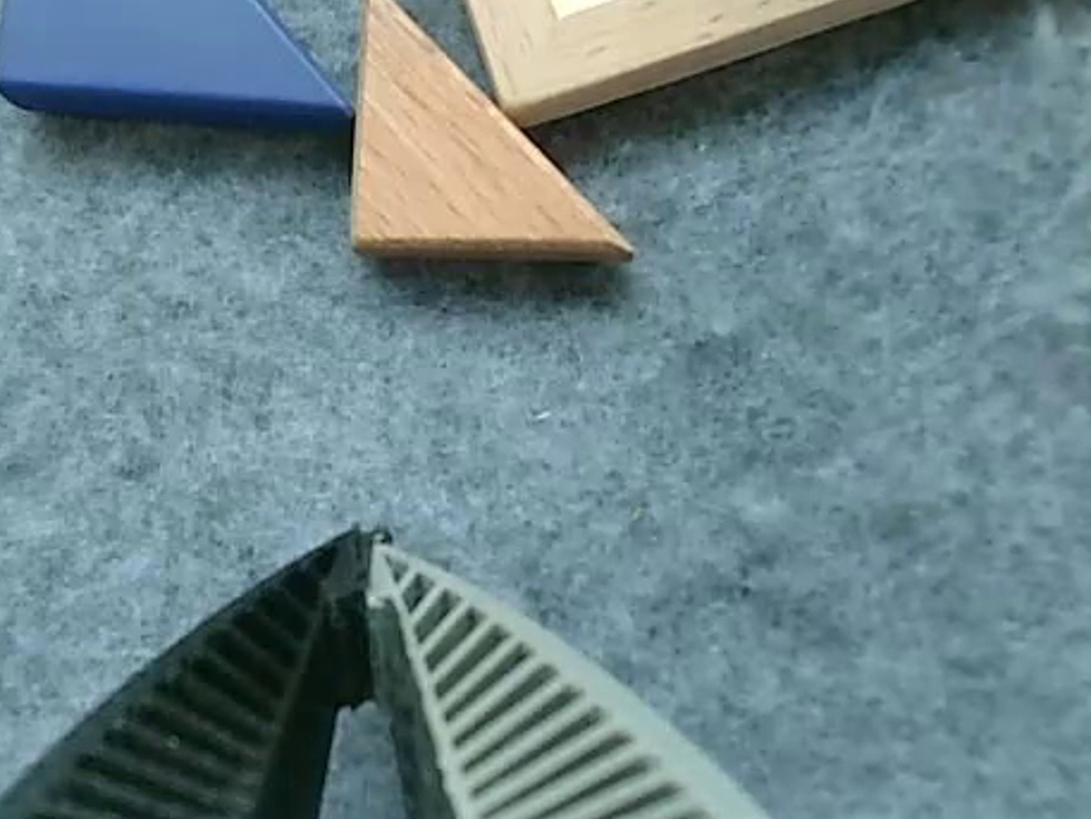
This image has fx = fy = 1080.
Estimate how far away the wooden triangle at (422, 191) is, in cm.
12.7
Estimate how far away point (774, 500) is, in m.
0.130
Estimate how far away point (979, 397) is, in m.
0.128
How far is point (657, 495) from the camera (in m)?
0.132
